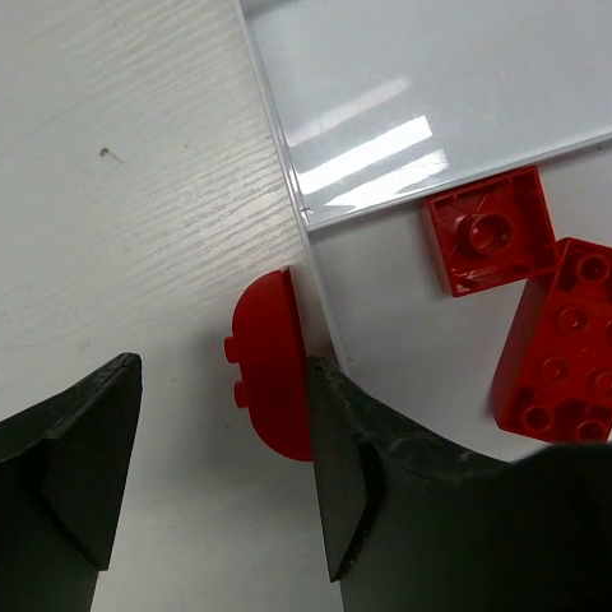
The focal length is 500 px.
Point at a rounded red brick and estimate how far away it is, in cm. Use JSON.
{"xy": [274, 364], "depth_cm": 15.8}
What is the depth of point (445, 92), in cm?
16.6
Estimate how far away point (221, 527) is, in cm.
20.6
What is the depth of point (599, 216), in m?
0.16
